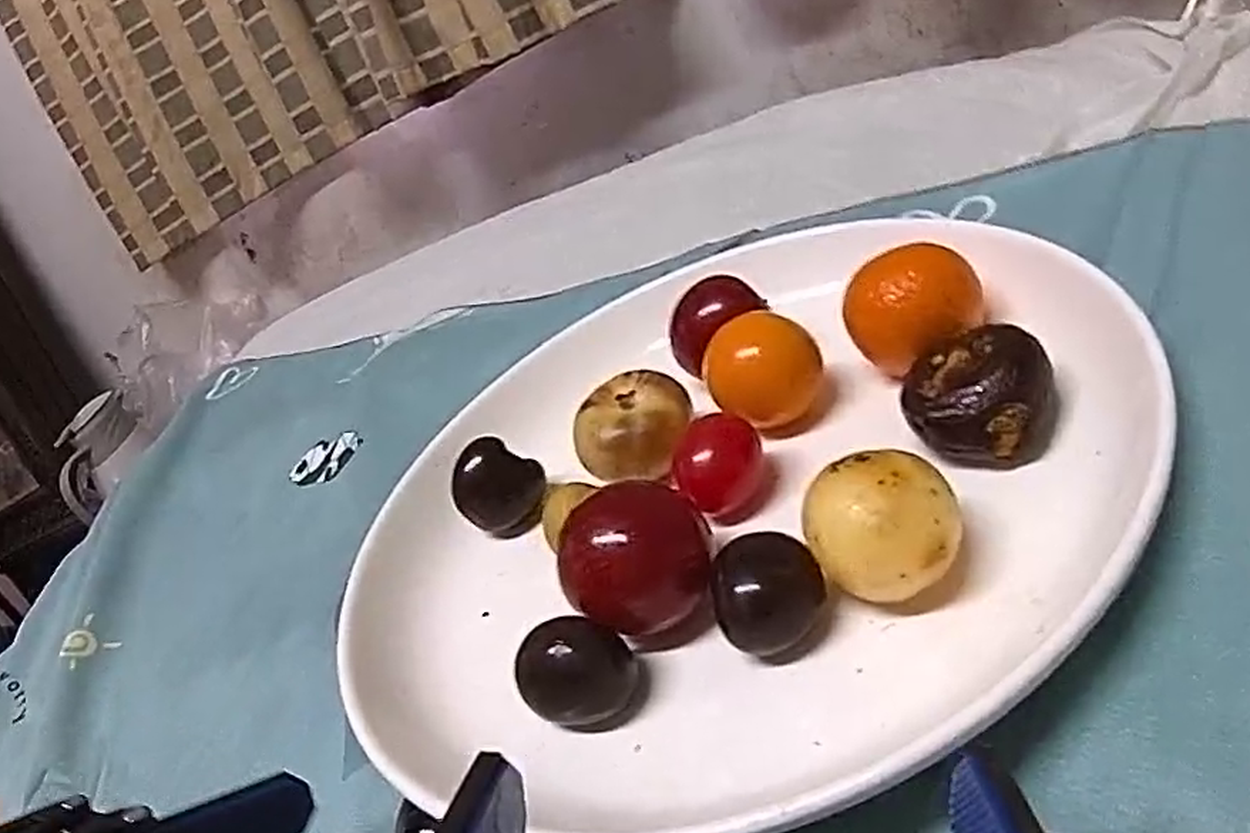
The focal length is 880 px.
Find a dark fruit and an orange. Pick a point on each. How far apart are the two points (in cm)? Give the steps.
Dark fruit: at (980, 396), depth: about 22.8 cm
Orange: at (916, 294), depth: about 25.9 cm
Offset across the image: about 3.9 cm
Depth offset = 25.9 - 22.8 = 3.1 cm
Distance = sqrt(offset across the image^2 + depth offset^2) = sqrt(3.9^2 + 3.1^2) = 5.0 cm
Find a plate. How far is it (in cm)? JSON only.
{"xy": [735, 749], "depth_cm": 20.4}
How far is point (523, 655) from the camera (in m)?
0.220
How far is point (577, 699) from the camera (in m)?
0.215
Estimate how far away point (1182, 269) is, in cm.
24.6
